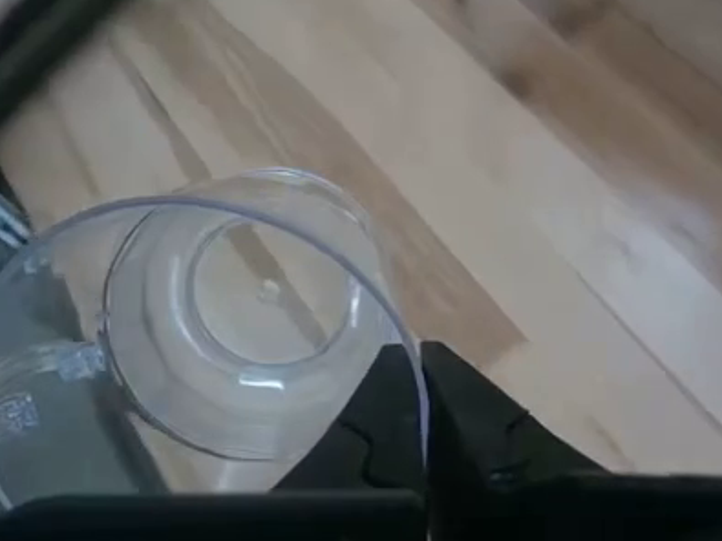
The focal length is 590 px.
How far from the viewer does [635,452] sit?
11.59 inches

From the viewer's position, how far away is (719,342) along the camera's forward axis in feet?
0.958

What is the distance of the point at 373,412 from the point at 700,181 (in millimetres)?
297

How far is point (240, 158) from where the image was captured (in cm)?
40.6

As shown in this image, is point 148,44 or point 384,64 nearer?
point 384,64

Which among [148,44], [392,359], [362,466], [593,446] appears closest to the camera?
[362,466]

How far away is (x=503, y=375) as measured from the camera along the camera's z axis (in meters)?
0.322

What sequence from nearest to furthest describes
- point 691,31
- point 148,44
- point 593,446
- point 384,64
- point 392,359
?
point 392,359, point 593,446, point 691,31, point 384,64, point 148,44

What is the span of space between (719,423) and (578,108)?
0.586ft

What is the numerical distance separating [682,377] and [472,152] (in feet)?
0.536

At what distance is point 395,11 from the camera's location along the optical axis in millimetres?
389

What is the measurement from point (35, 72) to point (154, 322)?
17.10 inches

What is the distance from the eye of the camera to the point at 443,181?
0.355m

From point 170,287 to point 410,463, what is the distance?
100 mm

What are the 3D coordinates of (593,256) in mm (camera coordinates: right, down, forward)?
(123, -7, 319)

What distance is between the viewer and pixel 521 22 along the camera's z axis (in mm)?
359

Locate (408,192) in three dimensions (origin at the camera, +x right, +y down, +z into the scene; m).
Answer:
(0.028, -0.047, 0.361)

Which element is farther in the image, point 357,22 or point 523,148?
point 357,22

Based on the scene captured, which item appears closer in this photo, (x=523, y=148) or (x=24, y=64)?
(x=523, y=148)

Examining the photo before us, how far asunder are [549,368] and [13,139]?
454mm

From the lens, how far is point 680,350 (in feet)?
0.974

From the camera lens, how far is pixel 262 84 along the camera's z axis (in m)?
0.412

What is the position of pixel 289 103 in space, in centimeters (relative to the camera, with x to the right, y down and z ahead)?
(-4.9, -11.4, 40.2)
